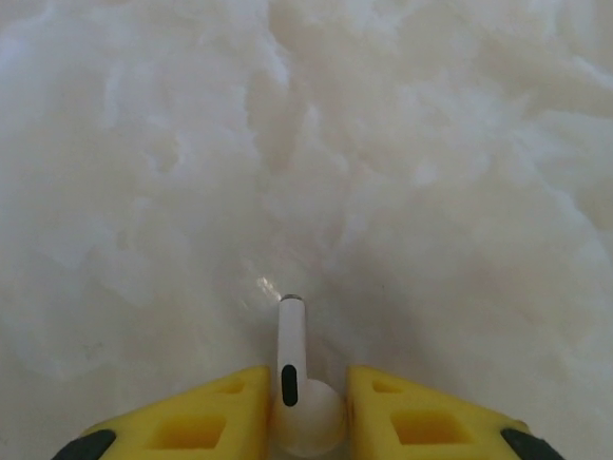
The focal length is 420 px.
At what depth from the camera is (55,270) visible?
0.103 m

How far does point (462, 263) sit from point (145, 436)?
7.7cm

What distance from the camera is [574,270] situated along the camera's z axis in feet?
0.327

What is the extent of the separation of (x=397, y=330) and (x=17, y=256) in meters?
0.097

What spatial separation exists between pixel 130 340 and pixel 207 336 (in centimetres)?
1.9

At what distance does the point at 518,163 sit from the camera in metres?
0.106

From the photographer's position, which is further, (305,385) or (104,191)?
(104,191)

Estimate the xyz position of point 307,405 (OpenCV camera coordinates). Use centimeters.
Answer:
(0.0, 3.6, 8.4)

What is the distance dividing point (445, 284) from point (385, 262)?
1.5 centimetres

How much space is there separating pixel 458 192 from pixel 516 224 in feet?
0.053

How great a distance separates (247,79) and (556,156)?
0.084 metres

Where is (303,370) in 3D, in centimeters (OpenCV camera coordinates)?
(-0.1, 2.9, 8.6)

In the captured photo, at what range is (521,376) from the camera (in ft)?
0.312

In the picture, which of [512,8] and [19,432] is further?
[512,8]

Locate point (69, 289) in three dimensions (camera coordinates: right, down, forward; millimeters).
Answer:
(-59, 15, 102)

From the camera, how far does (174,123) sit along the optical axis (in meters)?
0.111

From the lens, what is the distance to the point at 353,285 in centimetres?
10.1

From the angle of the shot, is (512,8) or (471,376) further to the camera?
(512,8)

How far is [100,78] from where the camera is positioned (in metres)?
0.115

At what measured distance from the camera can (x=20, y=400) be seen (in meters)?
0.097

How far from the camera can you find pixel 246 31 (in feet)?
0.382
